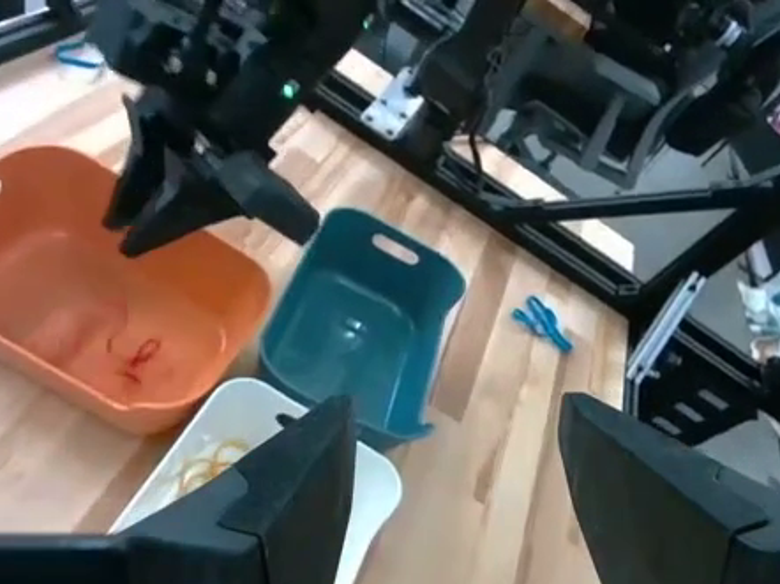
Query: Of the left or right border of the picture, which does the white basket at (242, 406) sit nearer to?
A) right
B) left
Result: B)
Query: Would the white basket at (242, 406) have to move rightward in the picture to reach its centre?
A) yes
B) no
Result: A)
